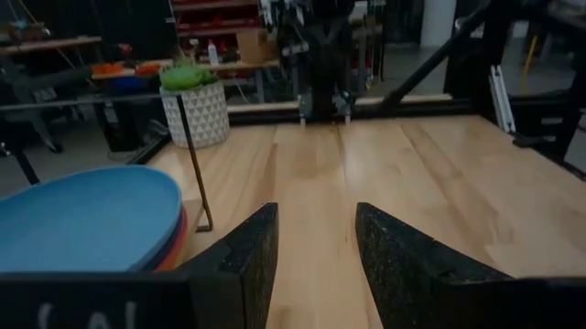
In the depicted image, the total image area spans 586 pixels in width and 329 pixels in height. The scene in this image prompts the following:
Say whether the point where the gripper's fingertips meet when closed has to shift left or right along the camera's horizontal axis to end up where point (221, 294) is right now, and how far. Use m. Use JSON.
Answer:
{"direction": "left", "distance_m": 0.022}

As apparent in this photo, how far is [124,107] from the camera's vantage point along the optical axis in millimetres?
2964

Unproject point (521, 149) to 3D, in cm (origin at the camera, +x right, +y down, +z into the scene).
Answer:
(41.7, -3.3, 54.0)

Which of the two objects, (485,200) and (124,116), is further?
(124,116)

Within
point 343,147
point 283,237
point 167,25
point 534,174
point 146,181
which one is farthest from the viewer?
point 167,25

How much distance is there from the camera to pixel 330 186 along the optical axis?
47.6cm

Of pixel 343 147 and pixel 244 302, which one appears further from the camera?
pixel 343 147

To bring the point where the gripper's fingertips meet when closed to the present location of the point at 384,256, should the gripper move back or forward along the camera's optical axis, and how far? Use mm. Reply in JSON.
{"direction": "back", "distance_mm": 28}

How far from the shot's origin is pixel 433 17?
175.60 inches

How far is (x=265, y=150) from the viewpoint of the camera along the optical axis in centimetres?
62.5

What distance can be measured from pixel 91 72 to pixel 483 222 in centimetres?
400.5

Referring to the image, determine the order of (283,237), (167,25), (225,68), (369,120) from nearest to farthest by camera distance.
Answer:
(283,237), (369,120), (225,68), (167,25)

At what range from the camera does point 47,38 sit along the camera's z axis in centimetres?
337.8

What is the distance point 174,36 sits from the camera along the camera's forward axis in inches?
155.18

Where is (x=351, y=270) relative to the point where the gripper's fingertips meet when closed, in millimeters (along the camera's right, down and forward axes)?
(51, 95, 215)

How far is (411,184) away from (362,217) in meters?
0.401

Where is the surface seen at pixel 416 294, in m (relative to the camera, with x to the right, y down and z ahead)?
(0.027, 0.028, 0.066)

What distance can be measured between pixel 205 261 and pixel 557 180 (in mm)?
561

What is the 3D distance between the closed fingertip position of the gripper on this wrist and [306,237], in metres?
0.276

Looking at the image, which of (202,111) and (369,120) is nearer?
(202,111)

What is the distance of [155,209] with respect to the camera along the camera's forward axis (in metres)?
0.303

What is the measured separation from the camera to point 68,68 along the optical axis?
11.315 feet

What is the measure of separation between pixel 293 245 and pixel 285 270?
0.129 feet

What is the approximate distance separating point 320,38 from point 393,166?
0.247 meters

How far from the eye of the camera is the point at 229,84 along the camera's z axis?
368.5 cm

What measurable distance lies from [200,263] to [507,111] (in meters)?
0.754

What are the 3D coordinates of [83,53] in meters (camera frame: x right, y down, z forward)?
(-2.563, -1.385, 3.557)
